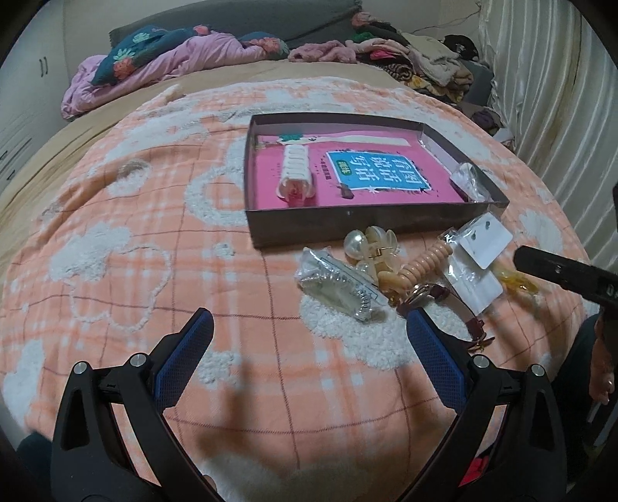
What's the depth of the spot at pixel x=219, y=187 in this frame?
0.249 metres
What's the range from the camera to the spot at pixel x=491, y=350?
0.147 metres
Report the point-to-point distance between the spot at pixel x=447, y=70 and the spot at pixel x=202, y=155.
1.798 metres
